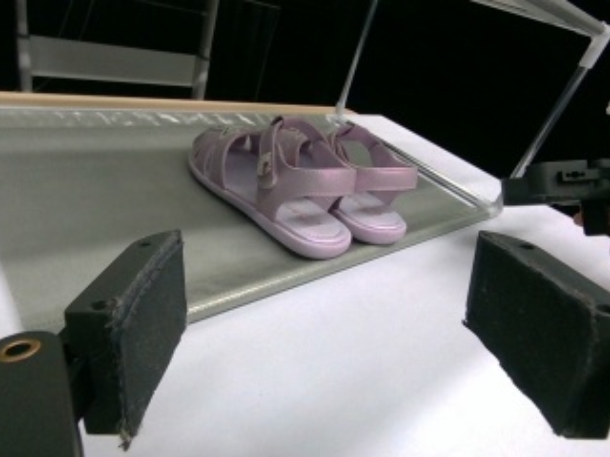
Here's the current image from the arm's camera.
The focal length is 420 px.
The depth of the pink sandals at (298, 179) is 267 mm.
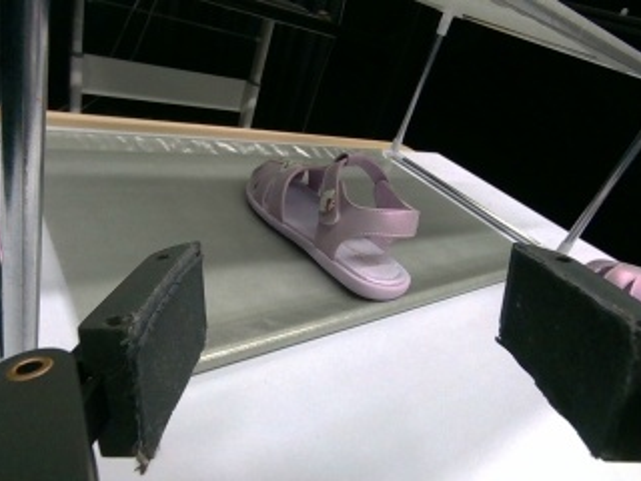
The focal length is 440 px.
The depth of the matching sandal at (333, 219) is 286 mm.
